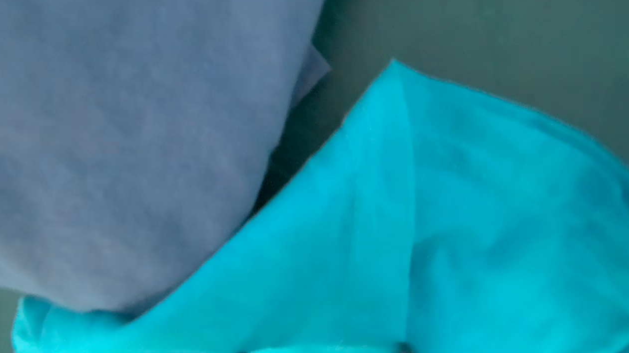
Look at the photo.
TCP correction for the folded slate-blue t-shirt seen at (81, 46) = 4.9cm to the left; 7.5cm up
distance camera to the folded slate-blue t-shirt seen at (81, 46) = 7.0cm
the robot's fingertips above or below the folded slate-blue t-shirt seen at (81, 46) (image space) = below
